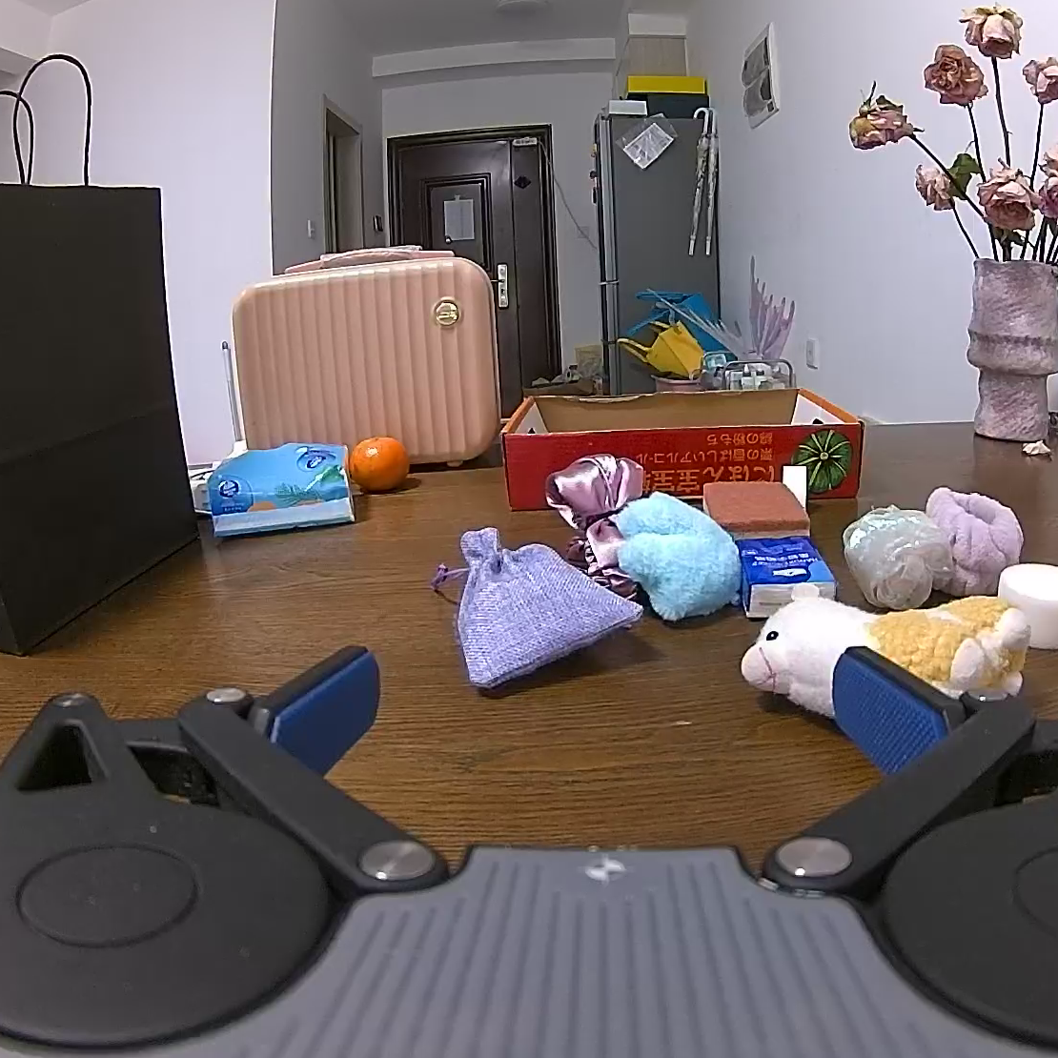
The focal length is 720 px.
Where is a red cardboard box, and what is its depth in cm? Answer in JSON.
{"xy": [715, 436], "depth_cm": 61.7}
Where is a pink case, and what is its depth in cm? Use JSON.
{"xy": [355, 354], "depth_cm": 74.3}
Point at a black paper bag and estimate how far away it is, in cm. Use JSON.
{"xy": [31, 401], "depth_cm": 37.4}
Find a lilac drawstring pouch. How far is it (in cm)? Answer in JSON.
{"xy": [524, 607], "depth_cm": 36.6}
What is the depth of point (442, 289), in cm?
73.9
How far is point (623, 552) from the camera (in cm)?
41.5
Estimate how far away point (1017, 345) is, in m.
0.80
